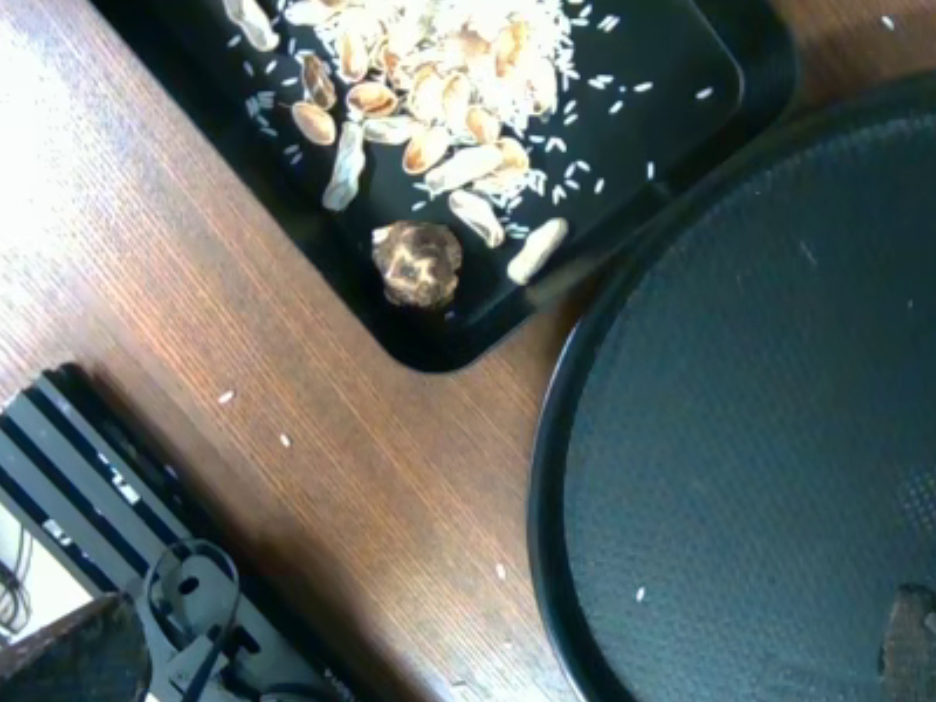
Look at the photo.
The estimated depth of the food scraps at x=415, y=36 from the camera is 11.9in.
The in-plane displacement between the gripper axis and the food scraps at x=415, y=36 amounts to 1.7in to the left and 2.2in up.
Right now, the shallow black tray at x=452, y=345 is 9.4in from the gripper tips.
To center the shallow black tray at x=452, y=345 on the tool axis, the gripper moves 1.2in to the left and 2.6in down.
